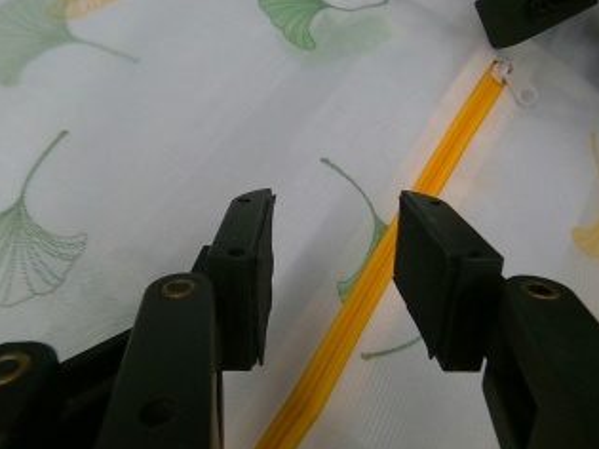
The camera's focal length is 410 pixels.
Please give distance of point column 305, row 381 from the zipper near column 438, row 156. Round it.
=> approx 10 centimetres
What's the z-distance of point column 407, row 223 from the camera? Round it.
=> Depth: 9 centimetres.
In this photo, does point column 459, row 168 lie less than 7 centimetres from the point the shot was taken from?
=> No
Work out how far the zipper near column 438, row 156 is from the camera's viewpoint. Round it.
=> About 17 centimetres from the camera.
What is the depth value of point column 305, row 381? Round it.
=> It's roughly 13 centimetres from the lens.
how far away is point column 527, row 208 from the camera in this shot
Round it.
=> Depth: 17 centimetres.
